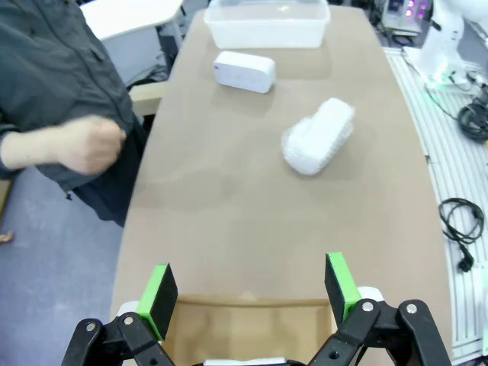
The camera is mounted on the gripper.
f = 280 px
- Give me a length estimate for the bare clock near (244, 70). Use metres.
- I'd put the bare clock near (244, 70) at 0.145 meters.
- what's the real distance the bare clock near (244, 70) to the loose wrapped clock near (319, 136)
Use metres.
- They're about 0.248 meters apart.
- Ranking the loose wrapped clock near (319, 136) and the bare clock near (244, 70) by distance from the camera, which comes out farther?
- The bare clock lies farther out.
